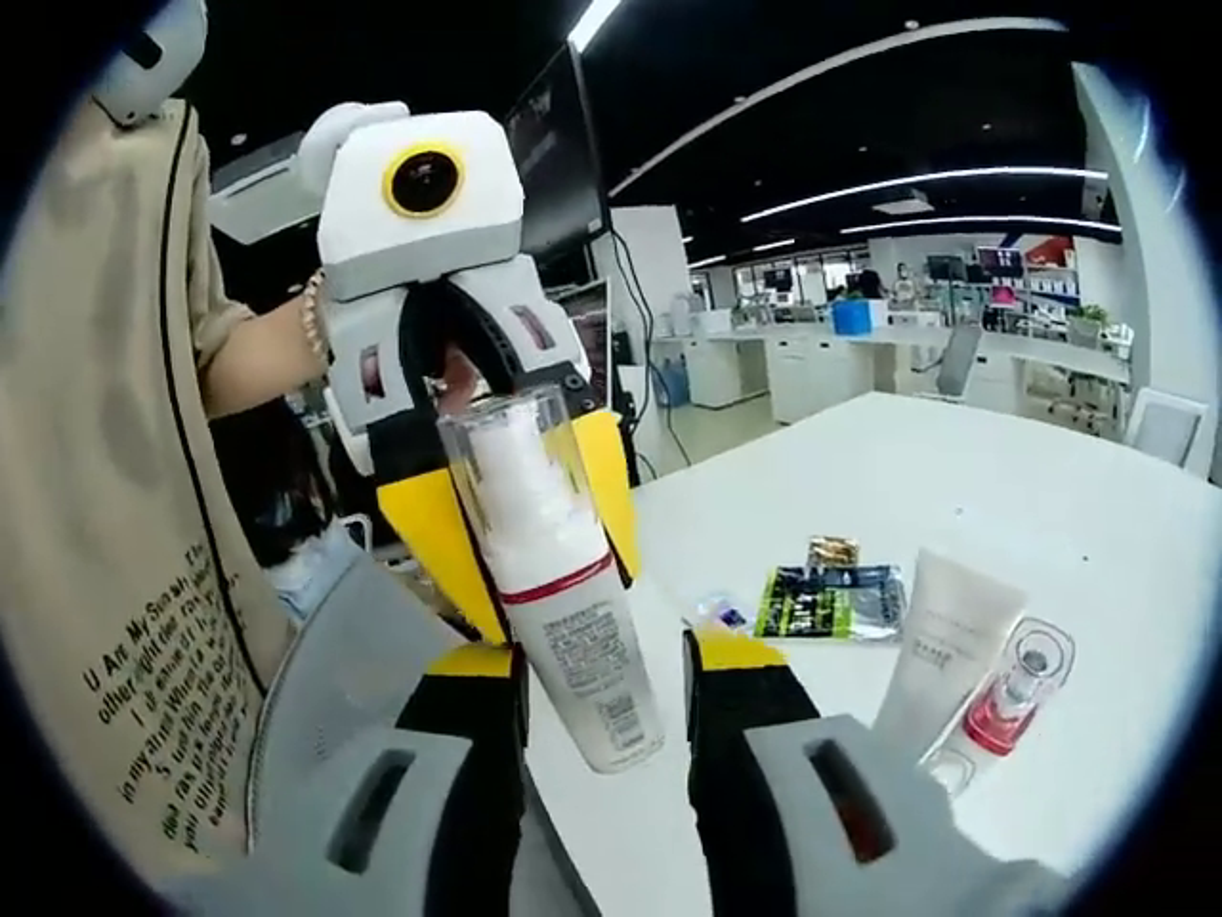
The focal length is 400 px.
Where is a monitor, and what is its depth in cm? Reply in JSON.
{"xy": [548, 125], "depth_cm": 47.8}
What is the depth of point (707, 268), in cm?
511.4
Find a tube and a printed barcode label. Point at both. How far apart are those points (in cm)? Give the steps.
Tube: at (516, 459), depth ~ 7.6 cm
Printed barcode label: at (617, 711), depth ~ 9.4 cm
Difference in the image plane ~ 7.1 cm
Depth difference = 9.4 - 7.6 = 1.8 cm
Distance = sqrt(difference in the image plane**2 + depth difference**2) = sqrt(7.1**2 + 1.8**2) = 7.3 cm
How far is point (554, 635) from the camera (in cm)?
8.2
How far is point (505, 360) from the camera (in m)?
0.124
